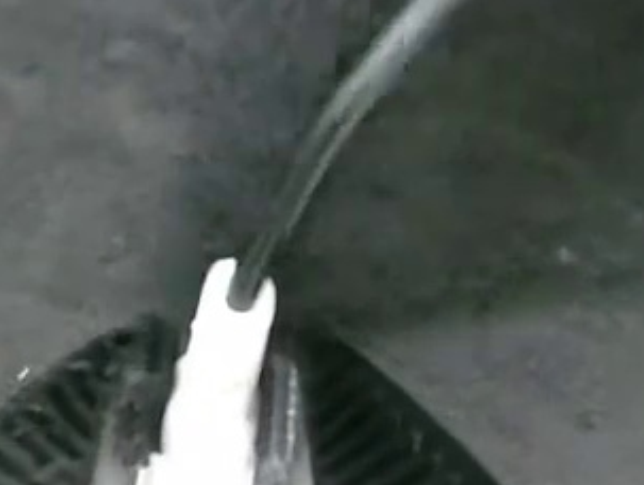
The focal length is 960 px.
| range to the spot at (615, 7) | 91 millimetres |
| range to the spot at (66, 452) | 102 millimetres |
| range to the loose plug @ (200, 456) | 122 millimetres |
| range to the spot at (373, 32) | 93 millimetres |
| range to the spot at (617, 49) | 95 millimetres |
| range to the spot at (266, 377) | 124 millimetres |
